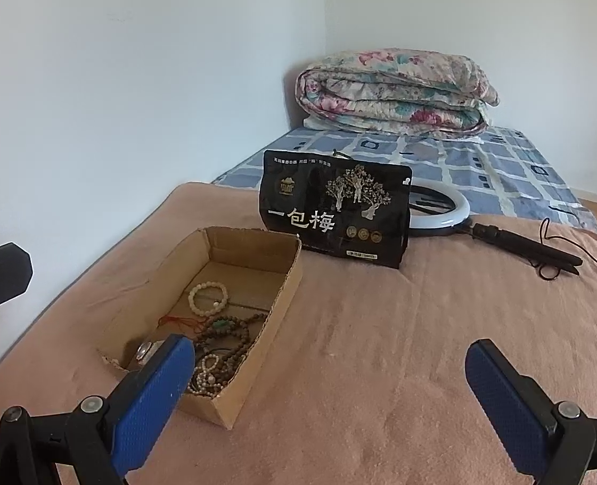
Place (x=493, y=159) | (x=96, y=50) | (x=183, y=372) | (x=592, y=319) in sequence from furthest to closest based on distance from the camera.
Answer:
1. (x=493, y=159)
2. (x=96, y=50)
3. (x=592, y=319)
4. (x=183, y=372)

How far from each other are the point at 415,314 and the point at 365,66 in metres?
0.948

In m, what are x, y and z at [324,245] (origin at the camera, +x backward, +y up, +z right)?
(-0.504, -0.004, 0.040)

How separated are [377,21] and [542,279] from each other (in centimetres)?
143.2

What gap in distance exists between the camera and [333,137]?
111.6cm

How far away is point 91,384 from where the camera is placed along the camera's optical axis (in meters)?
0.318

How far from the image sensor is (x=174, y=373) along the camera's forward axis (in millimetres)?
95

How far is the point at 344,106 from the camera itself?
1124 mm

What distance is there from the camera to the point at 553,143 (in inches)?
49.15

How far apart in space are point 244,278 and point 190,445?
9.98 inches

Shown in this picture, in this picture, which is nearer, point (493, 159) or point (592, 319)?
point (592, 319)

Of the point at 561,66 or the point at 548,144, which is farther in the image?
the point at 548,144

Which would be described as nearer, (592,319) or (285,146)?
(592,319)

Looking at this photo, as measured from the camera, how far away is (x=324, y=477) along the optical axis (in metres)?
0.232

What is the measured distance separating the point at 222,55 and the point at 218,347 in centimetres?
76.3

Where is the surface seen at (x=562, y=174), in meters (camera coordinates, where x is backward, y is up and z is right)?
(-1.306, 0.369, 1.399)

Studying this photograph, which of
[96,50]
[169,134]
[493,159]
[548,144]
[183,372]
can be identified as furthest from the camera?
[548,144]

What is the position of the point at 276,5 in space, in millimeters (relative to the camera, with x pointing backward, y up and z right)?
(-943, 843, -99)

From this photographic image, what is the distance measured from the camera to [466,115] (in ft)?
3.312

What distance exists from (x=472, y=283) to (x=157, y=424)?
1.480 ft

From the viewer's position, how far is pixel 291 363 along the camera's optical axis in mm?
344

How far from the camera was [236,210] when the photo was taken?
2.152 ft

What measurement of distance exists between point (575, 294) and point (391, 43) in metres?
1.424
